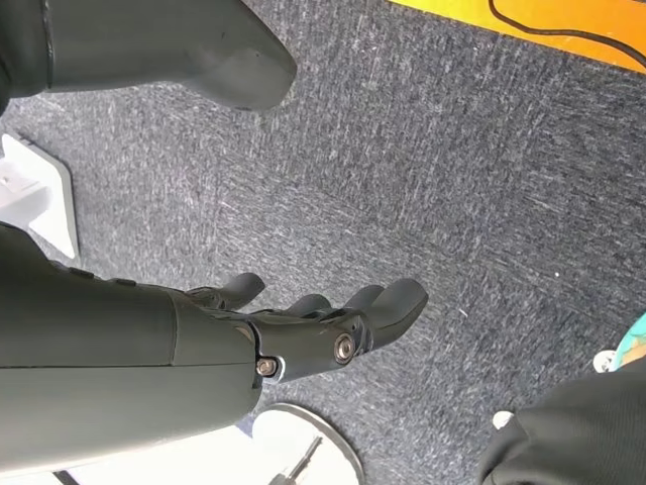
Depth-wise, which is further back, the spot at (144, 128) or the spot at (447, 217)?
the spot at (144, 128)
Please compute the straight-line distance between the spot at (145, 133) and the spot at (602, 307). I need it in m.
1.044 m
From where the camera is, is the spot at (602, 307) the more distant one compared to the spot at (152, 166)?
nope
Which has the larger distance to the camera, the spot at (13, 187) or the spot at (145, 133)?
the spot at (13, 187)
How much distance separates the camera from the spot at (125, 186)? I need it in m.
1.222 m
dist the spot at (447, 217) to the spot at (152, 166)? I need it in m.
0.769 m
